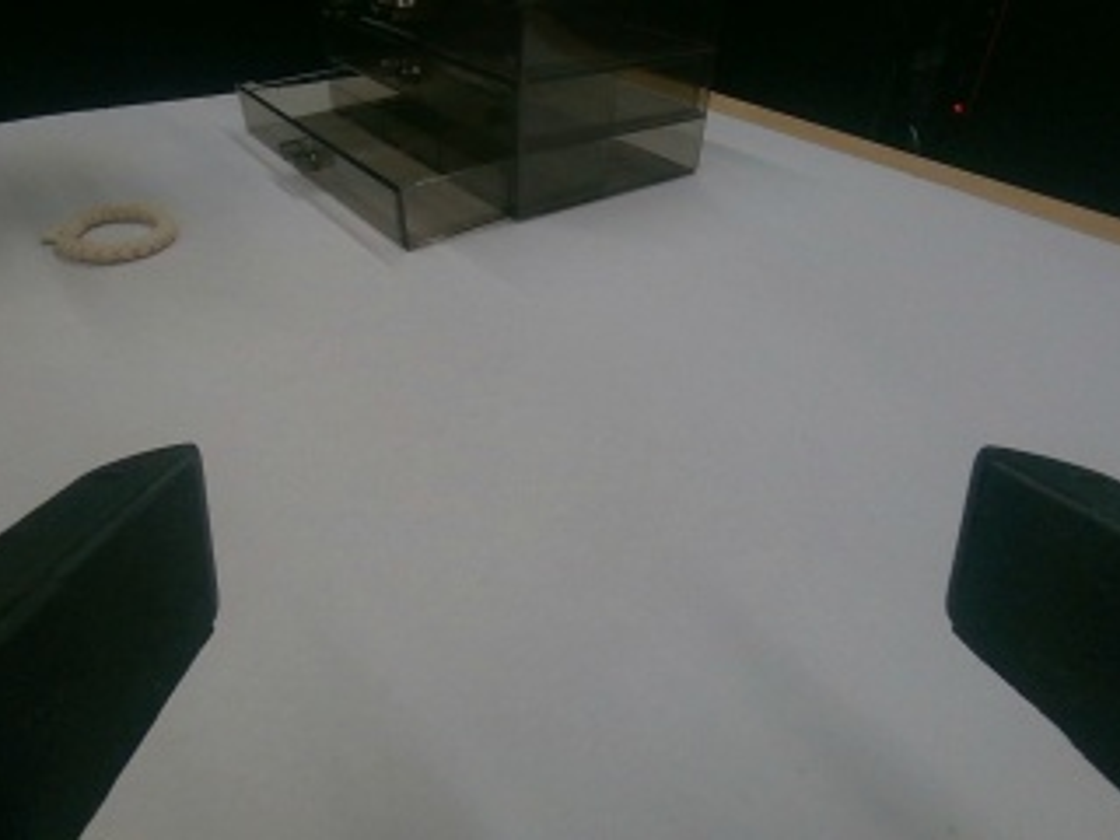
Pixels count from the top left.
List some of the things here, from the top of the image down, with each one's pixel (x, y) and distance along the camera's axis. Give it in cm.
1. transparent gray drawer organizer: [432, 120], 42.9 cm
2. beige beaded ring: [68, 239], 36.7 cm

